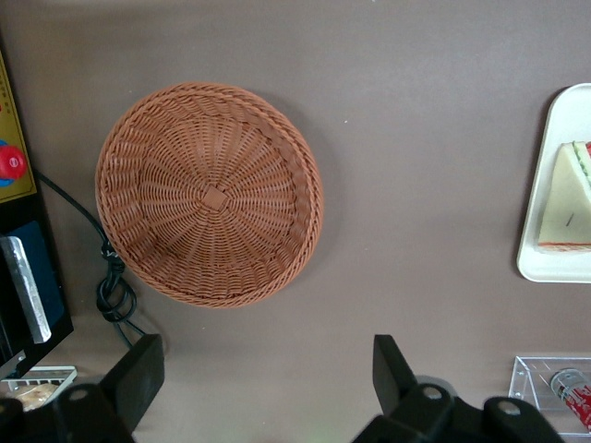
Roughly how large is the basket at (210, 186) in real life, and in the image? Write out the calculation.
True size ≈ 28.8 cm
Edges: (97, 195), (322, 195)
Apparent size = 322 − 97 = 225 px
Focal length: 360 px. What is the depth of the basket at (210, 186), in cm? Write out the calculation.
Depth = focal length × true size / apparent size = 360 × 28.8 / 225 = 46.1 cm
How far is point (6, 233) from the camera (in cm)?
43.3
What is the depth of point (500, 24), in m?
0.422
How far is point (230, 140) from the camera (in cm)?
46.2
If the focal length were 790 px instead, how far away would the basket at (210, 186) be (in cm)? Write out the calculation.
Depth = focal length × true size / apparent size = 790 × 28.8 / 225 = 101.1 cm
